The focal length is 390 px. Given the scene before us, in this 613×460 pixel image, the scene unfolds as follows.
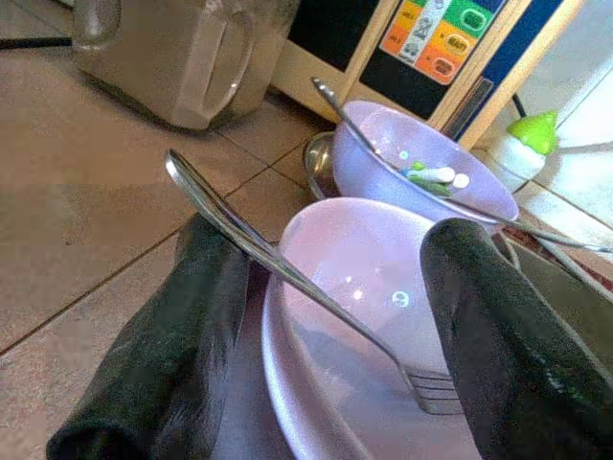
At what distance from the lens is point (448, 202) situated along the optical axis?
225 mm

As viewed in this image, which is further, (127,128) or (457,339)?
(127,128)

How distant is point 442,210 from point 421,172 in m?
0.031

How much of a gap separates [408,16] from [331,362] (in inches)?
10.57

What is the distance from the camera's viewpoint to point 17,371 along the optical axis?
0.418 ft

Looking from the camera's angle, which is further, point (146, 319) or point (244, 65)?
point (244, 65)

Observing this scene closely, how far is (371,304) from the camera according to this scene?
186mm

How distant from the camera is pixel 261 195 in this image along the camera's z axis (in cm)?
25.8

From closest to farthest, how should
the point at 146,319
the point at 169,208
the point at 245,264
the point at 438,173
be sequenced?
1. the point at 146,319
2. the point at 245,264
3. the point at 438,173
4. the point at 169,208

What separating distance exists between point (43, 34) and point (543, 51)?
1.234ft

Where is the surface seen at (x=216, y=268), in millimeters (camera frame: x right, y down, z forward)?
(-18, 8, 75)

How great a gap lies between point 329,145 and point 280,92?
0.121m

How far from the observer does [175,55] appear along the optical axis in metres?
0.231

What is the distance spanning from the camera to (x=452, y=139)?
0.332 metres

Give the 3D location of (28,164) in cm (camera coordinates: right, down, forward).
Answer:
(-14.0, -3.3, 19.4)

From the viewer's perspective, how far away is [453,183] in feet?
0.601

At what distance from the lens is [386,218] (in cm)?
19.0

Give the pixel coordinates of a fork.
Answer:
(316, 296)
